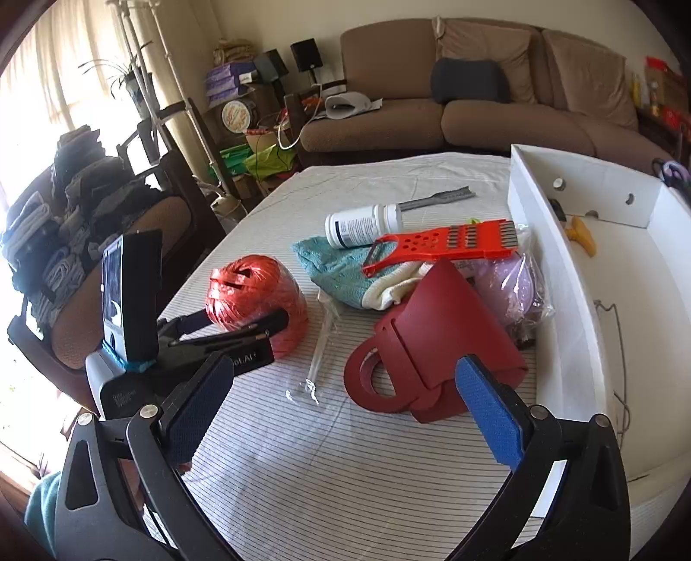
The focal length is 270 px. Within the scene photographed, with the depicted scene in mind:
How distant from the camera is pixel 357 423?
199 mm

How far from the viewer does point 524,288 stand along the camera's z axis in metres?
0.182

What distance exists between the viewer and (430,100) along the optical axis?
1061 millimetres

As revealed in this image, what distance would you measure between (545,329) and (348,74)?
164.0 cm

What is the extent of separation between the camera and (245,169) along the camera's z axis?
1.471m

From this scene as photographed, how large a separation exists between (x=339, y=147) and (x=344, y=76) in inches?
28.14

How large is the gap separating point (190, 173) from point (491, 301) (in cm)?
102.0

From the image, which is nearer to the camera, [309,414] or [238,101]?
[309,414]

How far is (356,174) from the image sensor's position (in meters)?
0.531

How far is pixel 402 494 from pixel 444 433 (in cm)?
5.9

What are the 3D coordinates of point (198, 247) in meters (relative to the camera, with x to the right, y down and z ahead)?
(-0.539, -0.116, 0.892)

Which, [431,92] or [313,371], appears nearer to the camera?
[313,371]

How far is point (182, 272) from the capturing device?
83.5 cm

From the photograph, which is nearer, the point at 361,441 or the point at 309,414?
the point at 361,441

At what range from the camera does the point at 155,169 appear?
746mm

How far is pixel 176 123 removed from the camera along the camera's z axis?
1.239 meters

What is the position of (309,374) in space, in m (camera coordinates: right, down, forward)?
(-0.032, 0.092, 0.244)

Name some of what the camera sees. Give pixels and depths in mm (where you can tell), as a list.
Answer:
- white open box [574, 258]
- orange grater [441, 249]: 228 mm
- teal towel [337, 266]: 292 mm
- white pill bottle [362, 224]: 313 mm
- clear plastic stick [321, 341]
